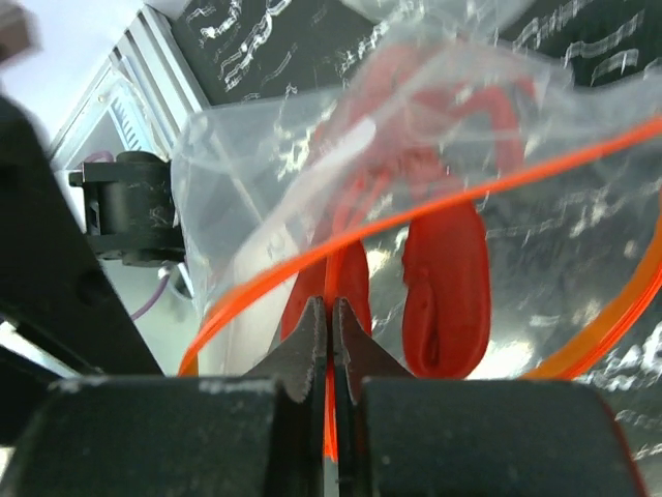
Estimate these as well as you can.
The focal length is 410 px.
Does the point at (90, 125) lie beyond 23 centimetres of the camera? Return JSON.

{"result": true}

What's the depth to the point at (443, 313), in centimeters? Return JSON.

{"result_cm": 15.2}

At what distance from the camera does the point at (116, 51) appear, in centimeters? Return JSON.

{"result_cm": 53.2}

